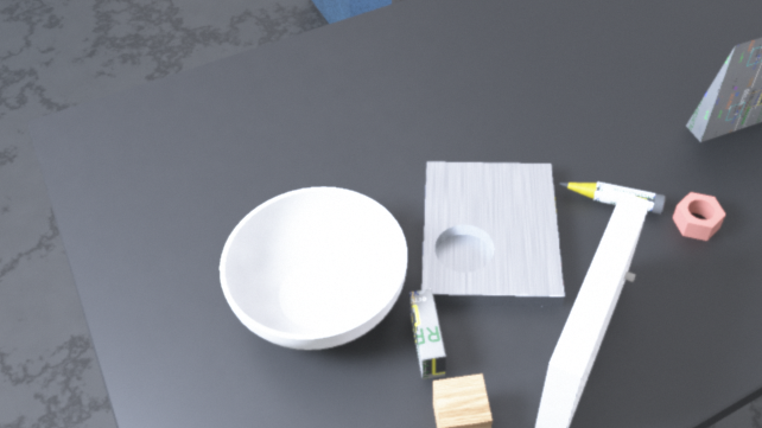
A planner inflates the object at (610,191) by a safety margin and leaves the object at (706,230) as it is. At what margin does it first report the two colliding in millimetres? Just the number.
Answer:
11
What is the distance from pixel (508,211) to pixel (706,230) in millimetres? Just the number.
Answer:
185
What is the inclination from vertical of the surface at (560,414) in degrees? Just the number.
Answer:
0
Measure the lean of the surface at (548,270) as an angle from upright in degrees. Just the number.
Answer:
90
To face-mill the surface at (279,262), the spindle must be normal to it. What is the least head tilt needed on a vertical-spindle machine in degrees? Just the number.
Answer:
32
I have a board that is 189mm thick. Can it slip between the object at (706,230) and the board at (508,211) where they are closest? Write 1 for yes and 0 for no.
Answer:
0
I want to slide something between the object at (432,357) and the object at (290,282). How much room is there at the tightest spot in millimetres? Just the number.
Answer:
8
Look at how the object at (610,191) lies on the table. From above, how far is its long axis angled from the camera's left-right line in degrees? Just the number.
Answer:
18
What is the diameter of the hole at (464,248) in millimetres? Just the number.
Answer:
54
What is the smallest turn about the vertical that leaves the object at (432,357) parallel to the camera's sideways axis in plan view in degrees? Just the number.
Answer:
82
